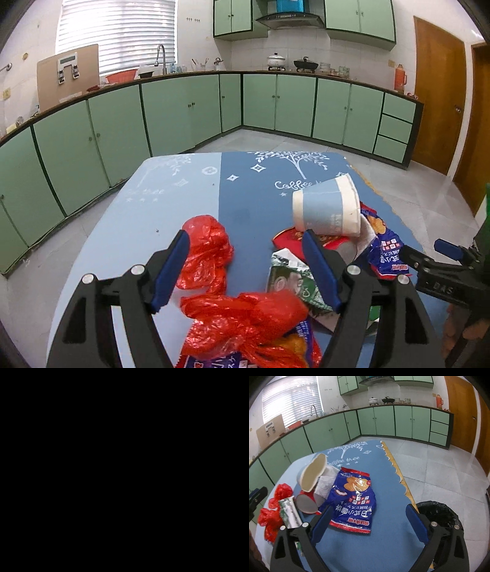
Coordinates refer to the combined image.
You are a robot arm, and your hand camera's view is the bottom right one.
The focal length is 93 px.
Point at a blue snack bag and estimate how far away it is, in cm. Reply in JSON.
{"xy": [354, 496], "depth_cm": 16.8}
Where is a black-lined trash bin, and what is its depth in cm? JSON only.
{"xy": [438, 514], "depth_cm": 32.7}
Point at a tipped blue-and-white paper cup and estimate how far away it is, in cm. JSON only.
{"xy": [312, 474], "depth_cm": 14.2}
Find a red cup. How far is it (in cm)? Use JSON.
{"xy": [307, 505], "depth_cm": 14.2}
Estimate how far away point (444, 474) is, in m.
0.869
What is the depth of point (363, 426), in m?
2.053
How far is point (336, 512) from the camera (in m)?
0.143
